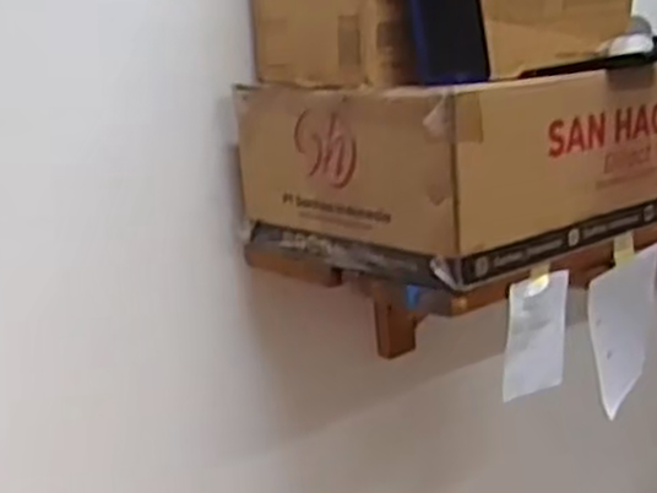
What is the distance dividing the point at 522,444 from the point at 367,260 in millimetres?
740

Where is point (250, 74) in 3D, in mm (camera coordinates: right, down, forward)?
(-75, -169, 941)

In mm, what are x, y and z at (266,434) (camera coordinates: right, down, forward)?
(-74, 232, 1136)

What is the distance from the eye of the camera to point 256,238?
36.43 inches

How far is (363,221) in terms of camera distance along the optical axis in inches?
31.27

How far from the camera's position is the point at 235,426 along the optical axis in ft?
3.466

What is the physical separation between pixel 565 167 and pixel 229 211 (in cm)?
35.0

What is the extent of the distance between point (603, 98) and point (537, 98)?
89mm

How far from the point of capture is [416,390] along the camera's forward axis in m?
1.306

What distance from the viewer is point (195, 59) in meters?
0.900

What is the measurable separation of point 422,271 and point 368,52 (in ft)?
0.632

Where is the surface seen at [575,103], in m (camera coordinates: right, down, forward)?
(0.209, -0.119, 0.777)

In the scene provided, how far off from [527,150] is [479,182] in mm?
62

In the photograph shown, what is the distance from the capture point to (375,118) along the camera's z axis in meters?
0.754

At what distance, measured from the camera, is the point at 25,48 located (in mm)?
780

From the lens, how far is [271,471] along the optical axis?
1.146 metres

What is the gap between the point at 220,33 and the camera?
917 mm

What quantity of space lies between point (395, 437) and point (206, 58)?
61.5cm
